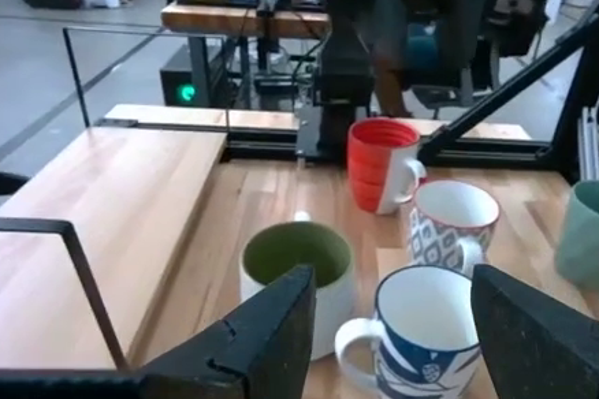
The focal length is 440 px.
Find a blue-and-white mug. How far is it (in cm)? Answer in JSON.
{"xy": [406, 366], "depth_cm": 29.4}
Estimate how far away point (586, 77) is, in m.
0.623
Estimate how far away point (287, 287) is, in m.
0.089
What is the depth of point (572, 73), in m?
0.630
